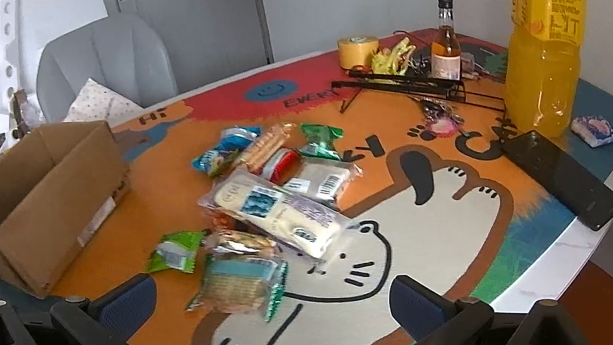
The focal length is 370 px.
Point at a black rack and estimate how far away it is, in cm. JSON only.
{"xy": [403, 85], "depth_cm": 53.7}
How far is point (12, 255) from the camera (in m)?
0.286
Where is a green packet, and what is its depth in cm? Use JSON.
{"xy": [178, 253], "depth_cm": 32.5}
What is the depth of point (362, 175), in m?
0.393
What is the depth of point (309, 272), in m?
0.314
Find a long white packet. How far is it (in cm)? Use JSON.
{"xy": [279, 218], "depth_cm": 31.9}
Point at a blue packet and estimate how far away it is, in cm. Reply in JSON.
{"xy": [223, 152], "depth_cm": 44.5}
